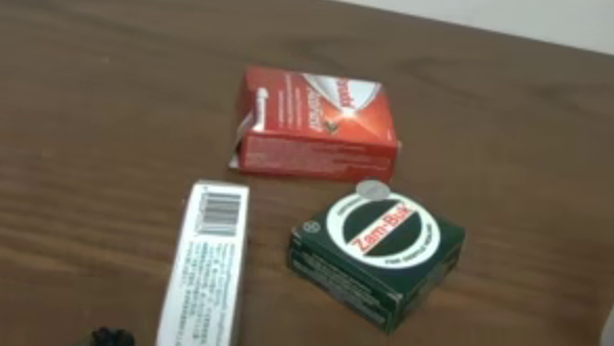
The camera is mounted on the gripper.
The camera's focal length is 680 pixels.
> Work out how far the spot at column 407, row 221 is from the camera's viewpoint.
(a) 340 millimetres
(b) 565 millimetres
(a) 340 millimetres
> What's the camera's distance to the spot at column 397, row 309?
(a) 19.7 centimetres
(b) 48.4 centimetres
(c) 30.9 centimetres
(c) 30.9 centimetres
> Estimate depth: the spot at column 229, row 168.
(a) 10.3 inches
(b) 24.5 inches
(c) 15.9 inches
(c) 15.9 inches
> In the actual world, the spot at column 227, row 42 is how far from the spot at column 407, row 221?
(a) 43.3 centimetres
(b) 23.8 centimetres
(b) 23.8 centimetres
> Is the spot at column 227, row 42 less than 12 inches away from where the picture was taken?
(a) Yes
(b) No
(b) No
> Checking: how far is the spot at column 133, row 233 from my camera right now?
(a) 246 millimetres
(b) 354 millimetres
(b) 354 millimetres
